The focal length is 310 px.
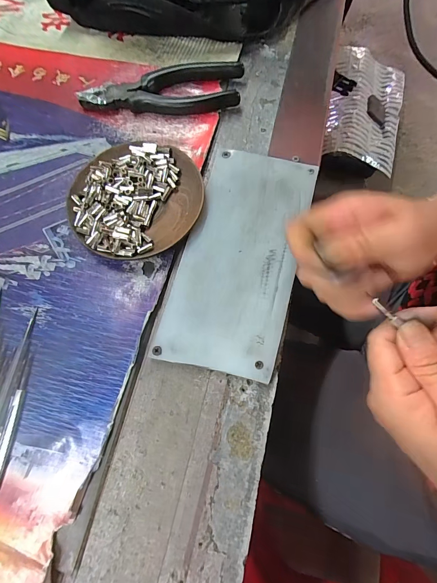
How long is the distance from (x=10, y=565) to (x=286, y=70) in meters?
0.476

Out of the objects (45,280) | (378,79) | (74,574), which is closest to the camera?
(74,574)

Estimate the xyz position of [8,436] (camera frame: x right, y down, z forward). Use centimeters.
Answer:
(-15.2, 10.5, 22.8)

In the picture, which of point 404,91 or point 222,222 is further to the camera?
point 404,91

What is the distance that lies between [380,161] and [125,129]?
0.895 meters

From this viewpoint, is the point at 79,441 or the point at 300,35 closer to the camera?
the point at 79,441

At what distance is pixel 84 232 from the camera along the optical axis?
0.264 meters

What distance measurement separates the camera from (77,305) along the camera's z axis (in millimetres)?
260

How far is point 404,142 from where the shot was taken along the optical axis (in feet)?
3.489

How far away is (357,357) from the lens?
14.33 inches

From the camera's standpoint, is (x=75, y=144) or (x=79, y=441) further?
(x=75, y=144)

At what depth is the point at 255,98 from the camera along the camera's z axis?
0.325 meters

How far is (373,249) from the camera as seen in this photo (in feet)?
0.678

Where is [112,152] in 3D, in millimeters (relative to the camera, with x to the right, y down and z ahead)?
(-98, -129, 292)

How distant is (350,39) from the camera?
1.296 metres

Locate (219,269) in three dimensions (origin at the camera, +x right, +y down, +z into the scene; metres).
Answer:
(0.001, -0.018, 0.257)

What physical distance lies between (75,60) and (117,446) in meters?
0.396

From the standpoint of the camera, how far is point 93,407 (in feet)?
0.764

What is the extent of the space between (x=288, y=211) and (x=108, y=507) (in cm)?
26.2

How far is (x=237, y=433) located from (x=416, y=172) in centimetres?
113.0

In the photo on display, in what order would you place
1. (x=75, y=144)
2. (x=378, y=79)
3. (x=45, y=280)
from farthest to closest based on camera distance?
(x=378, y=79) → (x=75, y=144) → (x=45, y=280)

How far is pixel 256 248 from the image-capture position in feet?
0.866

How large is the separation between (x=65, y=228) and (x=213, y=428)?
21.2cm
